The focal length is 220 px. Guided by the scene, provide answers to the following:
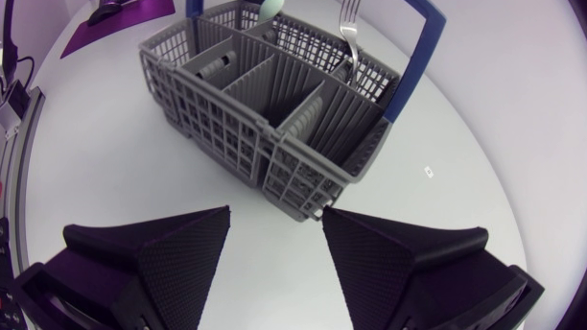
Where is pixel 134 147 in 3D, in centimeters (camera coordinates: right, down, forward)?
(-19.5, -2.0, 21.7)

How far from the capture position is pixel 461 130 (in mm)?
389

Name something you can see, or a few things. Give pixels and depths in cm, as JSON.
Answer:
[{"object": "fork", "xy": [350, 32], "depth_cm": 20.9}]

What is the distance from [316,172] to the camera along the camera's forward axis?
0.486ft

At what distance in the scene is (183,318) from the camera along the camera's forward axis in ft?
0.190

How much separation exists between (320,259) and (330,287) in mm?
32

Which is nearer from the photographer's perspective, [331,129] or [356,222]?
[356,222]

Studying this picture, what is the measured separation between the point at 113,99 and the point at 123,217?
194 mm

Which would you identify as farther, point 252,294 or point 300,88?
point 300,88

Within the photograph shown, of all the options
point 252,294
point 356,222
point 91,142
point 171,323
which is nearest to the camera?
point 171,323

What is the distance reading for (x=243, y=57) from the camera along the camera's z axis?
8.63 inches

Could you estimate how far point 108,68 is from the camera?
0.266 metres

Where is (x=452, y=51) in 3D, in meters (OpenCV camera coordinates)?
(0.402, -0.273, 0.379)

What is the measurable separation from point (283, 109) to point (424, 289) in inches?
8.93

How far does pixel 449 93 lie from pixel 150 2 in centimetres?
89.9

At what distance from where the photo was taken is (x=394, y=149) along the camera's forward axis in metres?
0.304

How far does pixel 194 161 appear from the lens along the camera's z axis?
0.229 metres

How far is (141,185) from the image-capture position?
0.200 m
